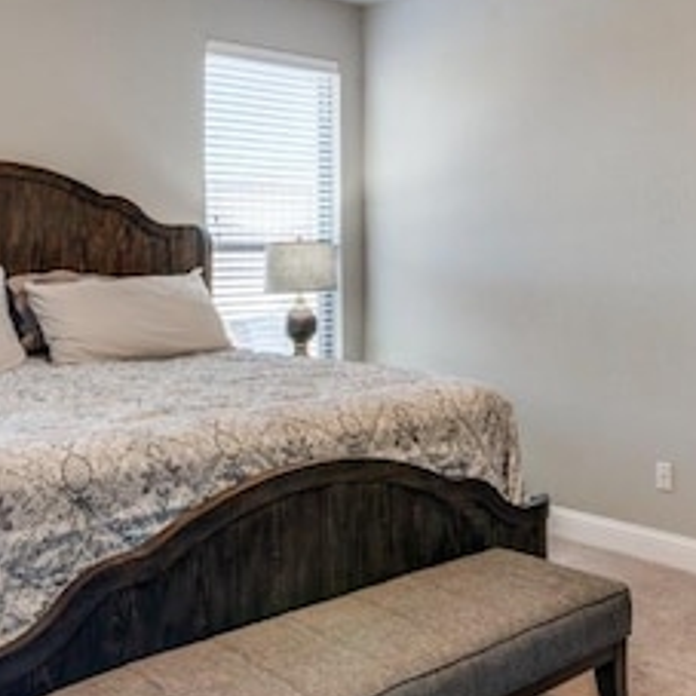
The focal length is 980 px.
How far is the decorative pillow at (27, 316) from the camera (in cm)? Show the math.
Opposite edges: (43, 271), (43, 355)
Real span ≈ 33.1 cm
Span in the image = 355 − 271 = 84 px
Depth = focal length × real span / span in the image = 980 × 33.1 / 84 = 386.2 cm
